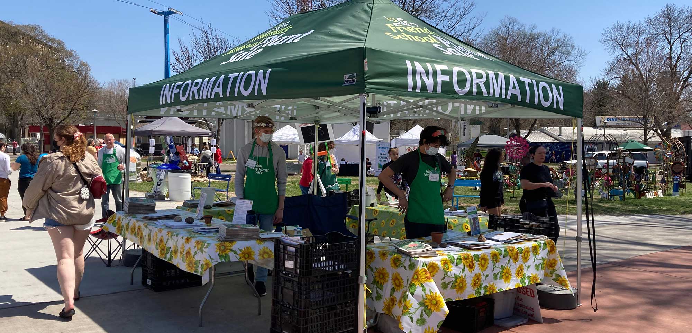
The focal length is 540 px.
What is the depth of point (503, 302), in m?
4.996
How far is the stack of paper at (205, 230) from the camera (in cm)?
494.5
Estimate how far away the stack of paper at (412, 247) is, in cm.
418.0
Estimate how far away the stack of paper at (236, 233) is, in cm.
445.7
